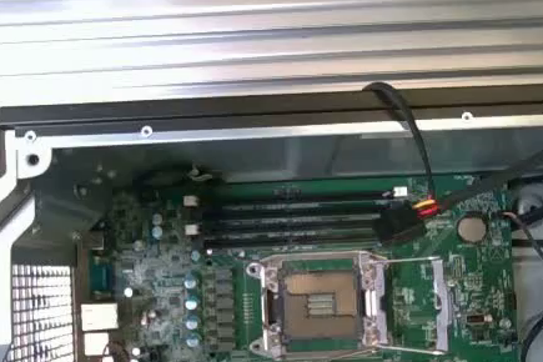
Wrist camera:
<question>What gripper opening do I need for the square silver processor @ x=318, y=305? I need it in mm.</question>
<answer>87 mm</answer>
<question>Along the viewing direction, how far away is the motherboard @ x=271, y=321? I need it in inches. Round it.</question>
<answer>14 in</answer>
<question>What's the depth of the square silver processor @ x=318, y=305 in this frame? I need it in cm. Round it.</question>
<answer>36 cm</answer>
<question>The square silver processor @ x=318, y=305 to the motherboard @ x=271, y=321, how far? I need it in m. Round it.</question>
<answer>0.04 m</answer>
